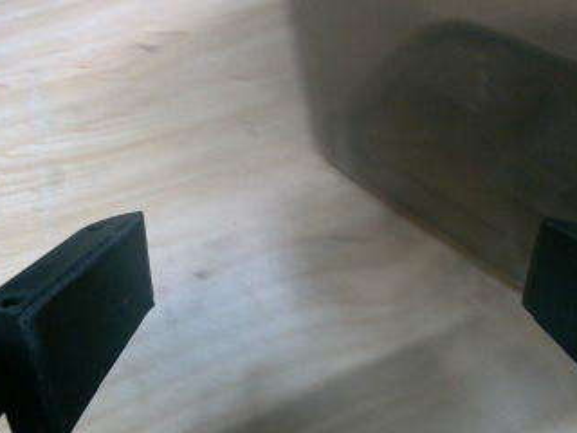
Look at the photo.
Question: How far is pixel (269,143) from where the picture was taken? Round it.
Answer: around 0.18 m

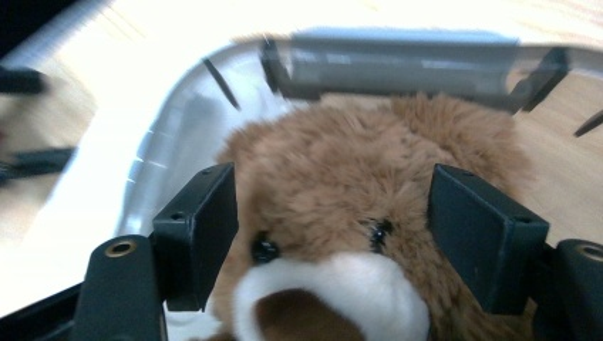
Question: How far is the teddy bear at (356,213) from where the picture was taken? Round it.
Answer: around 0.09 m

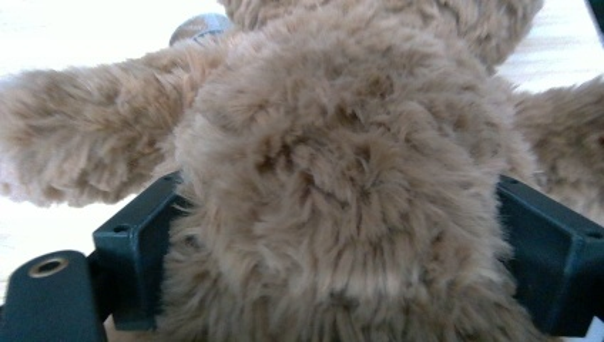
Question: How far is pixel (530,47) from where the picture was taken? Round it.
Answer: around 0.19 m

